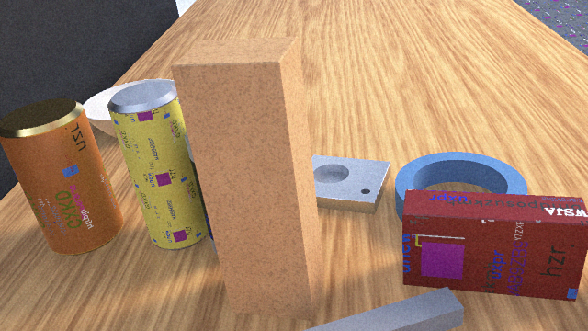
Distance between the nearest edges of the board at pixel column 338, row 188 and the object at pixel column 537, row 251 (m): 0.060
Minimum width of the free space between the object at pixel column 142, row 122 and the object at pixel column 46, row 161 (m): 0.032
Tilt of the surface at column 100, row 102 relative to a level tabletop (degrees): 63
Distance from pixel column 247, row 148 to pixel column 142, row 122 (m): 0.117
